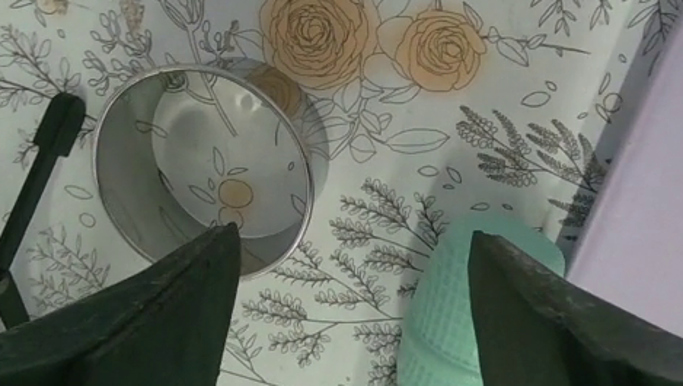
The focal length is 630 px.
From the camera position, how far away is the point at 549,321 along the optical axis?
8.9 cm

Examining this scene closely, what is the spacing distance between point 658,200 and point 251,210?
13.8 centimetres

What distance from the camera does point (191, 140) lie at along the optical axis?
224 millimetres

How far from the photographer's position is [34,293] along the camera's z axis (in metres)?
0.259

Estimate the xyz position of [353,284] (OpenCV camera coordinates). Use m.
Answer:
(0.004, 0.033, 0.230)

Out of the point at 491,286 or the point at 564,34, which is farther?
the point at 564,34

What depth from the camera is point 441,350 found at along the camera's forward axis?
185 millimetres

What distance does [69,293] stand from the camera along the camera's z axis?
0.838 ft

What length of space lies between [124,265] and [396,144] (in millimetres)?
118

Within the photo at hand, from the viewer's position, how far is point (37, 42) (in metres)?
0.223

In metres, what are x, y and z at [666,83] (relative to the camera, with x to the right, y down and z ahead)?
(0.097, -0.033, 0.183)

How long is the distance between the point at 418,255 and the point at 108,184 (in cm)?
10.7

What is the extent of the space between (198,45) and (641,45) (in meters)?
0.143

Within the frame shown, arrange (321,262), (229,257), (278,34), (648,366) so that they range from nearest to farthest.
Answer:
1. (648,366)
2. (229,257)
3. (278,34)
4. (321,262)

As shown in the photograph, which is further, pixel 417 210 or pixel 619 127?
pixel 417 210

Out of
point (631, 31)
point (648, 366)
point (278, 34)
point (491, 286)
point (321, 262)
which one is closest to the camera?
point (648, 366)

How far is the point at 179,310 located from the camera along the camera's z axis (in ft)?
0.356

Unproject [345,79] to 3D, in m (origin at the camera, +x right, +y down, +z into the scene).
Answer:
(0.002, -0.038, 0.207)

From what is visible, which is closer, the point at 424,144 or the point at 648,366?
the point at 648,366

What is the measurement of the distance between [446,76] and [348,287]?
84 millimetres

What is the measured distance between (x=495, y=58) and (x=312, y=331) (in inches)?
4.74

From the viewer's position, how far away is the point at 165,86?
218 mm

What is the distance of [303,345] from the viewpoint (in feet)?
0.795
